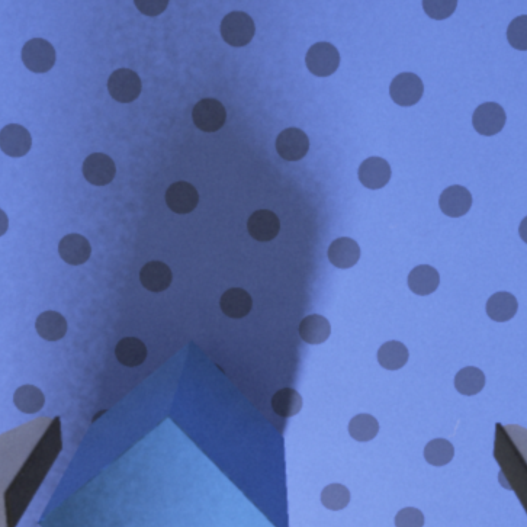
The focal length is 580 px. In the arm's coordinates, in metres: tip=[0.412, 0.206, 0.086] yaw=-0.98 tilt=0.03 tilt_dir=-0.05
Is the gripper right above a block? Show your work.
Block: pixel (173, 487)
Where the gripper would land: (272, 304)
Offset right in the image ≈ -0.030 m
Offset up in the image ≈ -0.038 m
Image right, in the arm's axes = (cos(yaw), sin(yaw)) = (cos(-0.98), sin(-0.98)) = (0.557, -0.830)
Image up, in the arm's axes = (-sin(yaw), cos(yaw)) = (0.830, 0.557)
Move = offset right · image right + offset up · image up = -0.030 · (0.557, -0.830) + (-0.038) · (0.830, 0.557) = (-0.048, 0.004) m
New position = tip + move = (0.412, 0.206) + (-0.048, 0.004) = (0.364, 0.210) m
Length of the move = √((-0.048)² + 0.004²) = 0.048 m
Lined up (within 0.02 m)? 0.048 ≥ 0.02, so no
